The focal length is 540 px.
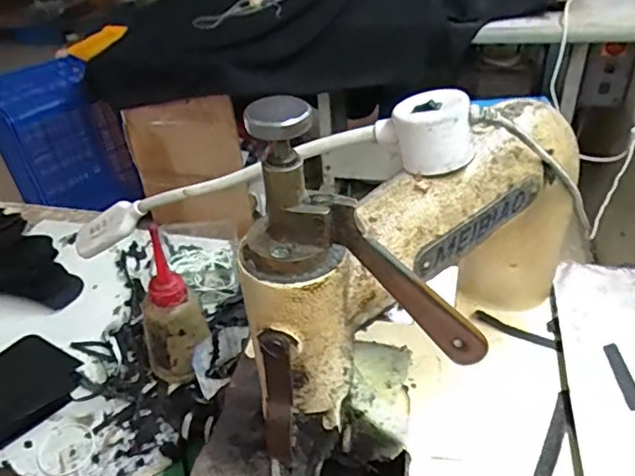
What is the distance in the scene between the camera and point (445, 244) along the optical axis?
0.282 meters

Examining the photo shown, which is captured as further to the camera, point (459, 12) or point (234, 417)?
point (459, 12)

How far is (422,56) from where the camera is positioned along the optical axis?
161.8cm

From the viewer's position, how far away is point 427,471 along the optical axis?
0.326 meters

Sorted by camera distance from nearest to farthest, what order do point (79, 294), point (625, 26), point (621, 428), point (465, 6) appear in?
point (621, 428) < point (79, 294) < point (625, 26) < point (465, 6)

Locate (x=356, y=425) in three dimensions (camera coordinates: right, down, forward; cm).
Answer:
(2.3, 10.9, 31.6)

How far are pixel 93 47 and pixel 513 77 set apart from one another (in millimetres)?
1663

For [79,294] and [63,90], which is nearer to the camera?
[79,294]

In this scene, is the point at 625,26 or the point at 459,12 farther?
the point at 459,12

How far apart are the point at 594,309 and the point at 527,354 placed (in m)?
0.067

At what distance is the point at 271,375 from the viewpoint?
24.5 centimetres

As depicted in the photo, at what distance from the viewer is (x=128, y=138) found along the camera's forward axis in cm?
195.6

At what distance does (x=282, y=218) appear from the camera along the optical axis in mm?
218

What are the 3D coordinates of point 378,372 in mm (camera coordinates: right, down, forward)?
(37, 82, 333)

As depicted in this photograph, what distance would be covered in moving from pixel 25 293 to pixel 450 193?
1.922ft

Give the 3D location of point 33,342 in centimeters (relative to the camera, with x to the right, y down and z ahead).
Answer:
(-30.5, 11.2, 58.1)

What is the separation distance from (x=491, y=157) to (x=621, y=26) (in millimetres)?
1335

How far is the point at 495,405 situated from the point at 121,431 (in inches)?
13.58

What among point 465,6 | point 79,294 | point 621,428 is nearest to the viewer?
point 621,428

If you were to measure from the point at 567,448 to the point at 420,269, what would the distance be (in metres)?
0.159

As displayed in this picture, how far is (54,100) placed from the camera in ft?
6.550

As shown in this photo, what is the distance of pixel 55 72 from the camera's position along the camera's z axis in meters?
2.108

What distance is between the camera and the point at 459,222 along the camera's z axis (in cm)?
28.7
